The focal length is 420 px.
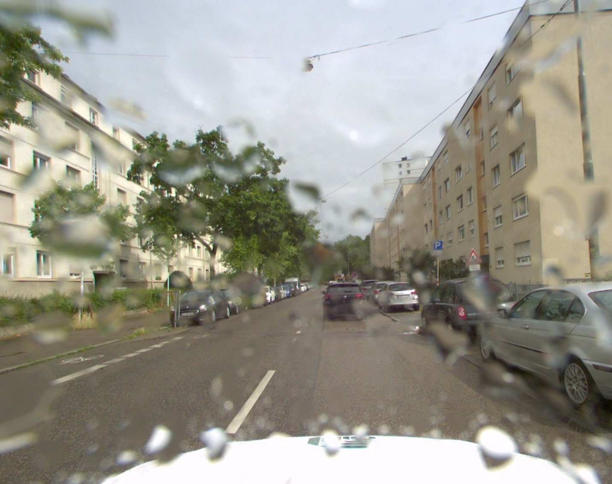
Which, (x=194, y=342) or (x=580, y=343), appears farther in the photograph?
(x=194, y=342)

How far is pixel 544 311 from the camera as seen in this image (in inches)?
211

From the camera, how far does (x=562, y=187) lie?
21126mm

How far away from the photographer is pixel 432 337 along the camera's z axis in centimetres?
1053

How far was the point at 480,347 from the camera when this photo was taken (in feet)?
23.7

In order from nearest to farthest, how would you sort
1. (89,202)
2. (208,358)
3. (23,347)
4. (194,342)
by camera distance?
(208,358), (194,342), (23,347), (89,202)

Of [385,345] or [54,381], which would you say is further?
[385,345]

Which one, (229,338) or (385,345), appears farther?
(229,338)

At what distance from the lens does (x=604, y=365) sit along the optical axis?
3882mm

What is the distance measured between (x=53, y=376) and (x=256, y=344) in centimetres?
429

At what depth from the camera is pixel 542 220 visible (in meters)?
21.1

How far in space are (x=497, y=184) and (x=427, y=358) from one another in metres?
24.2

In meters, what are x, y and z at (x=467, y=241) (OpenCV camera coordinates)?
(14.30, 0.00, 35.63)

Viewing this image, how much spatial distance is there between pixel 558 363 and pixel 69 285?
3106 centimetres

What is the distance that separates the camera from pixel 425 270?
148 feet

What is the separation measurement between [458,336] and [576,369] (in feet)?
17.2

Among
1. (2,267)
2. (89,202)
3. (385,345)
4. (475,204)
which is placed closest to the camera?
(385,345)

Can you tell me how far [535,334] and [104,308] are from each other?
64.8 ft

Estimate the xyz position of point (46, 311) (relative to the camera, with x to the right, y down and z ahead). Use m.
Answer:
(-9.55, 2.61, 16.03)

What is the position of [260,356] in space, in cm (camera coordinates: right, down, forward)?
(-89, 231, 834)

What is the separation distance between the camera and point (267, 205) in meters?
29.0

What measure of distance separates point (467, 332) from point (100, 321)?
1488 centimetres

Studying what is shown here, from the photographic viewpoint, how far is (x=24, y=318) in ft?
49.2
